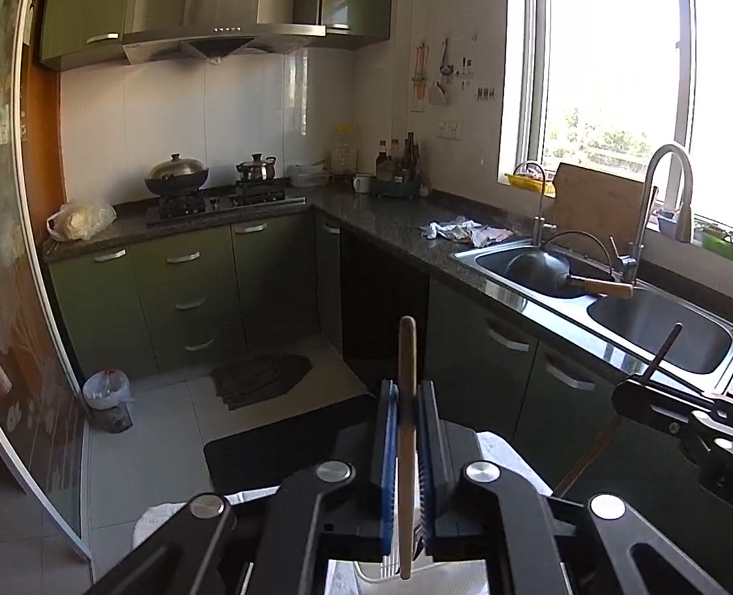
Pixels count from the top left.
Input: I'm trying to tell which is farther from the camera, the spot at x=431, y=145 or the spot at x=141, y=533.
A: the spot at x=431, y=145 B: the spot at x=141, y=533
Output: A
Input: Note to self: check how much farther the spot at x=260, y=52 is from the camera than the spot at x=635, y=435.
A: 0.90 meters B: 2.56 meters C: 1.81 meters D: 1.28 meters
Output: D
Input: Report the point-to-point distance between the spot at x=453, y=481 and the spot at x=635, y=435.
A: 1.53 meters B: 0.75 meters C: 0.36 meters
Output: B
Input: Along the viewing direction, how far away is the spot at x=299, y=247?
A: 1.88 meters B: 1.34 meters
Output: A
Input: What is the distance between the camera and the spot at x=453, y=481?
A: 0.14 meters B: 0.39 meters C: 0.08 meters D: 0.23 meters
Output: C
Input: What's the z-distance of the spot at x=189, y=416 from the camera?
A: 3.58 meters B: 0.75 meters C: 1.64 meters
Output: C
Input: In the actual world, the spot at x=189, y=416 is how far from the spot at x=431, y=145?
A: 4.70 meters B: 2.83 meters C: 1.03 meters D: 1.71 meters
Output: D
